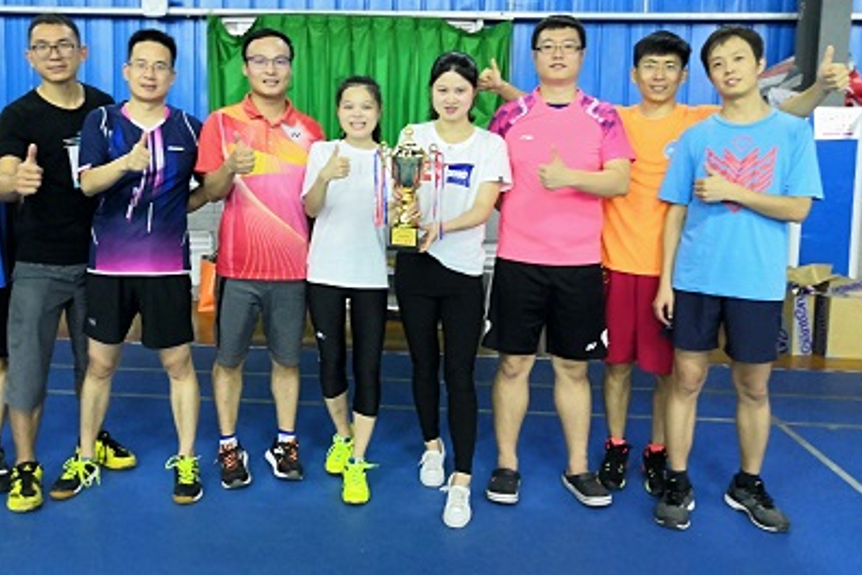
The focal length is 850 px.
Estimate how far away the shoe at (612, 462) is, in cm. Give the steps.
Edge pixels: (616, 442), (610, 491)
Physical size parallel to the image plane ≈ 19.7 cm
Size in the image = sqrt((616 - 610)^2 + (491 - 442)^2) = 49 px
Distance from the camera = focal length * physical size / size in the image = 850 * 19.7 / 49 = 341.7 cm
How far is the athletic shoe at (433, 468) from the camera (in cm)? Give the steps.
Edge pixels: (431, 448), (432, 488)
Physical size parallel to the image plane ≈ 15.8 cm
Size in the image = sqrt((432 - 431)^2 + (488 - 448)^2) = 40 px
Distance from the camera = focal length * physical size / size in the image = 850 * 15.8 / 40 = 335.8 cm
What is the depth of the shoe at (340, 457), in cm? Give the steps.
Edge pixels: (346, 437), (330, 475)
Physical size parallel to the image plane ≈ 17.0 cm
Size in the image = sqrt((346 - 330)^2 + (475 - 437)^2) = 41 px
Distance from the camera = focal length * physical size / size in the image = 850 * 17.0 / 41 = 352.4 cm
